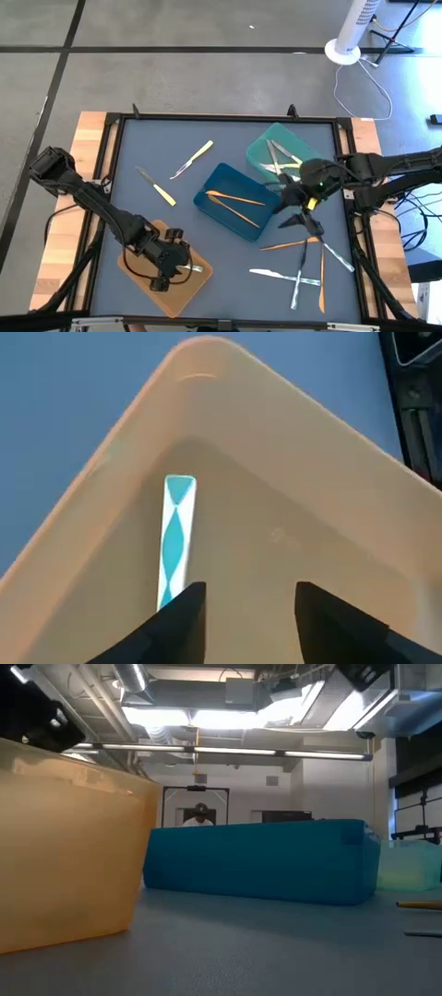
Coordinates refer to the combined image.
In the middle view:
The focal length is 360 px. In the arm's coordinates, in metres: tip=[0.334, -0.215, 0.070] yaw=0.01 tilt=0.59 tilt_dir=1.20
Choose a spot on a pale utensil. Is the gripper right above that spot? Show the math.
Pale utensil: pixel (177, 541)
Going straight down, the gripper lands at: (203, 599)
Gap right in the picture ≈ -0.015 m
Gap up in the picture ≈ 0.027 m
Picture right, in the arm's axes = (cos(yaw), sin(yaw)) = (cos(0.01), sin(0.01)) = (1.000, 0.010)
Picture up, in the arm's axes = (-sin(yaw), cos(yaw)) = (-0.010, 1.000)
Move = gap right * picture right + gap up * picture up = -0.015 * (1.000, 0.010) + 0.027 * (-0.010, 1.000) = (-0.015, 0.027) m
Goal = tip + move = (0.334, -0.215) + (-0.015, 0.027) = (0.319, -0.188) m
Distance to move = sqrt((-0.015)^2 + 0.027^2) = 0.031 m
Lined up (within 0.02 m)? 0.031 >= 0.02, so no
